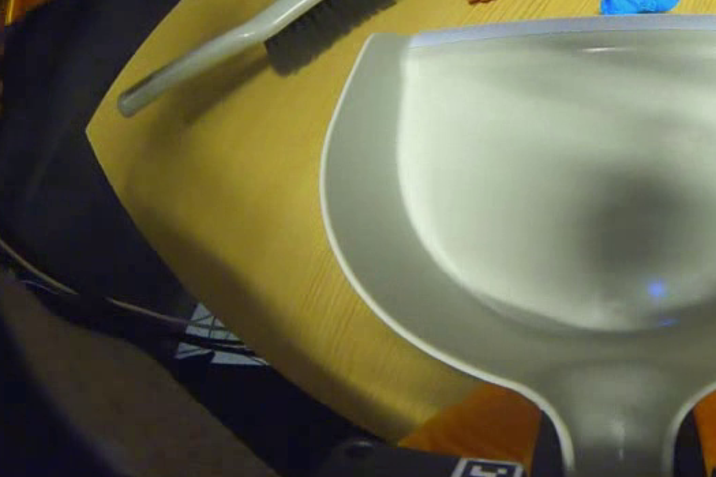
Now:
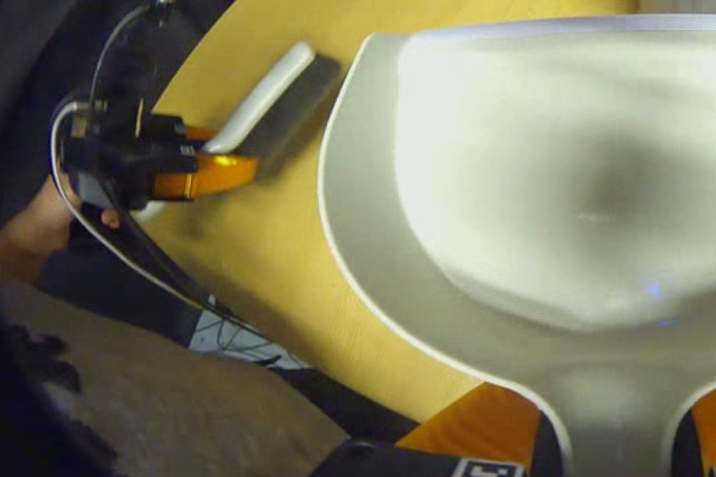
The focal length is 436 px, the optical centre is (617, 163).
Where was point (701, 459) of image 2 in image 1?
on the gripper
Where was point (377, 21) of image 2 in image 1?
out of view
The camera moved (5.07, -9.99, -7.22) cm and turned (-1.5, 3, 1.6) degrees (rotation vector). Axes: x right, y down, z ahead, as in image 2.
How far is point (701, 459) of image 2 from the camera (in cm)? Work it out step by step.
In image 1: it moves with the camera, so can't triangulate
Depth ~ 7.4 cm
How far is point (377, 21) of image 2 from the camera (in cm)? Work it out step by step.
In image 1: out of view, so can't triangulate
Depth ~ 41.2 cm
